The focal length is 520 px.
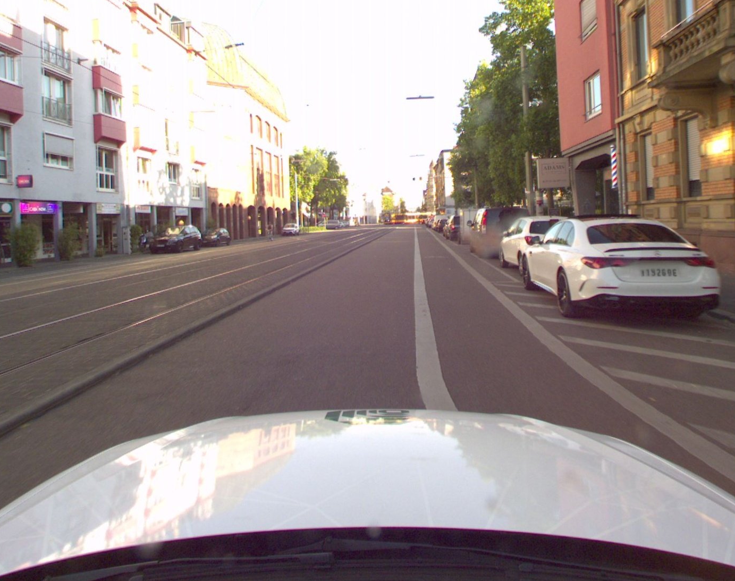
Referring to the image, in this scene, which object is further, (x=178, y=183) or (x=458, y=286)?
(x=178, y=183)

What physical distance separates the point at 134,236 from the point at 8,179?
31.7 ft

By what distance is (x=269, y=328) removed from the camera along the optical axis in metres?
7.38

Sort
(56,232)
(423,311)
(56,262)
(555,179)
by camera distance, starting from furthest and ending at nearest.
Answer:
1. (56,232)
2. (56,262)
3. (555,179)
4. (423,311)

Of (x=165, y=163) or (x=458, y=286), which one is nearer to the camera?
(x=458, y=286)

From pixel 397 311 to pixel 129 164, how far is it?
2915 cm

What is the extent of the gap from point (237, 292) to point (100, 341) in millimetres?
4113

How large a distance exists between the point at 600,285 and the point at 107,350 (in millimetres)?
6179

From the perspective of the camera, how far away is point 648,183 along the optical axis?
15.7 m

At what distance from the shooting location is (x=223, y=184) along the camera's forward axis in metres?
51.9

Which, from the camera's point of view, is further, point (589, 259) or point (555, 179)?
point (555, 179)

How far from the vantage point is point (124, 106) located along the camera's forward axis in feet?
101

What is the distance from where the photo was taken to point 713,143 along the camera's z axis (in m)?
11.6

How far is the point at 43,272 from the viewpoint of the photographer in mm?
21783

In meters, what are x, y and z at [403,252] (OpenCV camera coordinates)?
(1.49, -1.66, 22.02)

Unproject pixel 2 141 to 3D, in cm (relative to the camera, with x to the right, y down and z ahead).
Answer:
(-1631, -657, 2199)

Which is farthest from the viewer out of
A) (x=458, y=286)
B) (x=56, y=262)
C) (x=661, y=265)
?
(x=56, y=262)

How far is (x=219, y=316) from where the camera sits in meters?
8.12

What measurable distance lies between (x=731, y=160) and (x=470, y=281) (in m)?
6.21

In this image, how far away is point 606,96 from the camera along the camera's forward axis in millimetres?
16839

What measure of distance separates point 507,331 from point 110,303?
749cm

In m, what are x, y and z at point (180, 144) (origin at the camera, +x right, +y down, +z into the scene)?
(-14.64, -11.28, 38.75)

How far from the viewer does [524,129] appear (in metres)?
27.8
